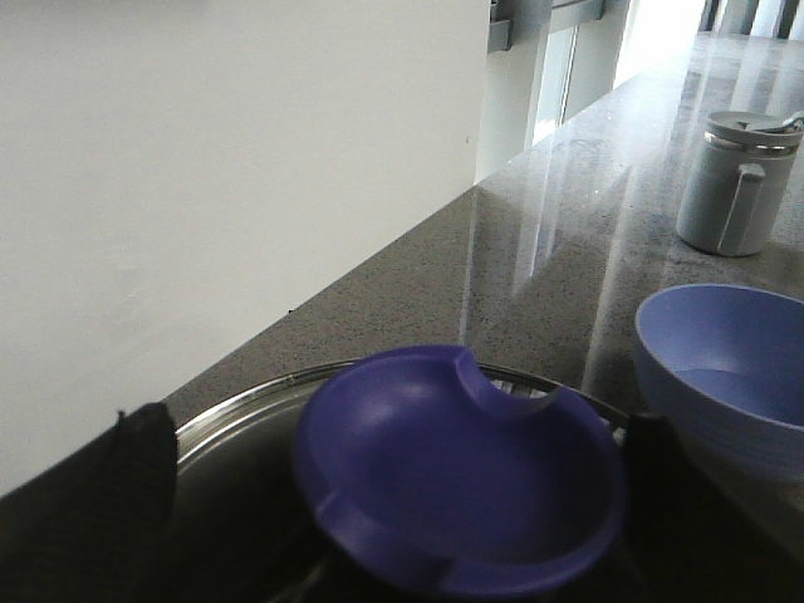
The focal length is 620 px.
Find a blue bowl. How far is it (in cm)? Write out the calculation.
Position in the image: (461, 489)
Edges: (302, 415), (612, 540)
Size in pixels = √((612 - 302)² + (540 - 415)²) = 334 px
Actual size ≈ 6.3 cm
Distance from the camera = focal length · actual size / size in pixels = 620 · 6.3 / 334 = 11.7 cm
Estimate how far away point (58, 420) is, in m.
0.342
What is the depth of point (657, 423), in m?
0.098
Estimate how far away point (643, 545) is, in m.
0.099
